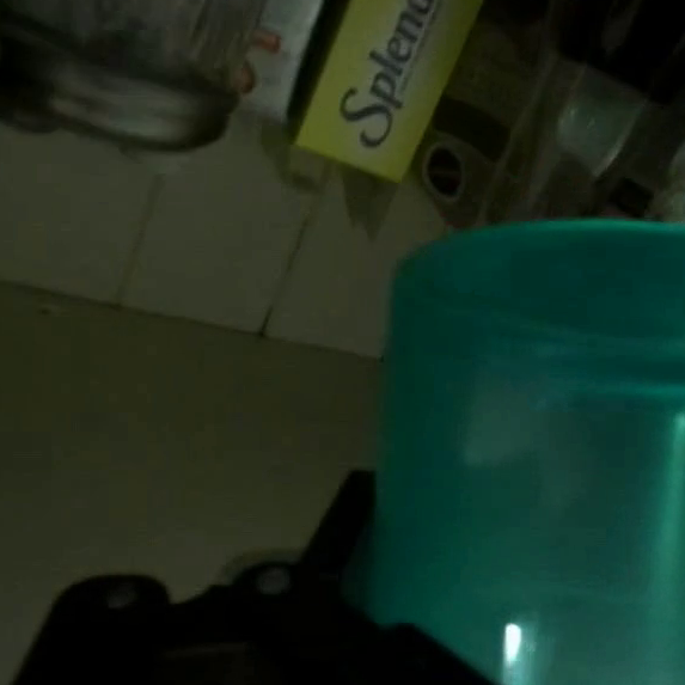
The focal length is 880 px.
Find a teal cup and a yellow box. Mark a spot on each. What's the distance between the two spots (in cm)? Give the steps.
Teal cup: at (637, 407), depth ≈ 11.2 cm
Yellow box: at (409, 18), depth ≈ 31.6 cm
Offset in the image plane ≈ 14.2 cm
Depth offset = 31.6 - 11.2 = 20.4 cm
Total distance = sqrt(offset in the image plane^2 + depth offset^2) = sqrt(14.2^2 + 20.4^2) = 24.9 cm
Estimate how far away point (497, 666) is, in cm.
12.7
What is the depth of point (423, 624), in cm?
13.3
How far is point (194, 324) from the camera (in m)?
0.46
